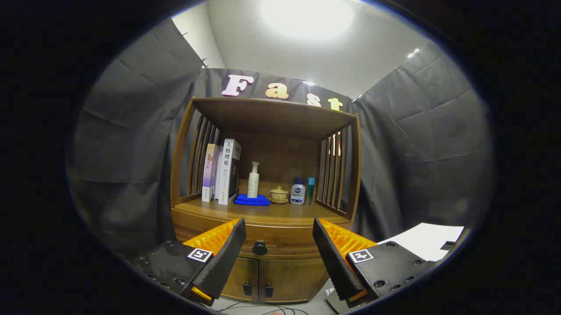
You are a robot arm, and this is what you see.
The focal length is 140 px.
1. Need to know if the spot at pixel (339, 80) is further from the camera than the spot at pixel (373, 159). Answer yes or no.
Yes
2. Of the spot at pixel (323, 127) and the spot at pixel (316, 136), which lies nearer to the camera?
spot at pixel (323, 127)
3. what is distance between the spot at pixel (257, 186) and the spot at pixel (187, 81)
Report lengths in millimeters.
1342
4. I want to know how far the spot at pixel (339, 80) is from the spot at pixel (373, 159). Report lengths in millimeters.
1750
5. Given the spot at pixel (187, 81) and the spot at pixel (257, 186), return the one closer to the camera.
spot at pixel (257, 186)
